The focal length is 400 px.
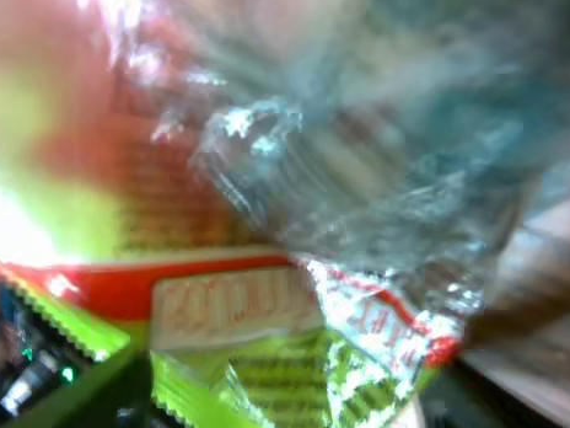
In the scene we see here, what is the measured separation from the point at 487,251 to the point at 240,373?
0.06 m

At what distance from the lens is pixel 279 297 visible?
0.09 metres

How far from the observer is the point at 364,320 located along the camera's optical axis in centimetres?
8.3

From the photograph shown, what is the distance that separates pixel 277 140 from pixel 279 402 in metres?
0.06

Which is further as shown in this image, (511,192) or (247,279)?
(247,279)

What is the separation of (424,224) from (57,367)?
1.485 ft

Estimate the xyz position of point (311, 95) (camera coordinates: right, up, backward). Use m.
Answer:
(0.005, 0.021, -0.070)

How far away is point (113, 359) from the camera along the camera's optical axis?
8.0 cm

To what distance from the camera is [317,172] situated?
0.250 ft

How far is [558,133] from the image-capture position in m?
0.05

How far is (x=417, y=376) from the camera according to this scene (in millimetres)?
85

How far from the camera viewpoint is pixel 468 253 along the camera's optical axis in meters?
0.07

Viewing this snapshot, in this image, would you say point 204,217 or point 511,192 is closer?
point 511,192

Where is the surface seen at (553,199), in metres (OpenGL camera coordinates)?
(0.041, 0.002, -0.060)

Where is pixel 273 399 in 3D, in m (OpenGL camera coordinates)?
(-0.003, -0.040, -0.086)

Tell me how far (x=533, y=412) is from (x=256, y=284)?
0.05 m

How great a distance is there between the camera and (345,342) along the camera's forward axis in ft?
0.28

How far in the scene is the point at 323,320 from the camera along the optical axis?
88 millimetres

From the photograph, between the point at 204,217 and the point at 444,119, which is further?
the point at 204,217

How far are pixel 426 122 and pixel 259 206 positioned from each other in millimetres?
38

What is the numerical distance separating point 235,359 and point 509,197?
0.06m
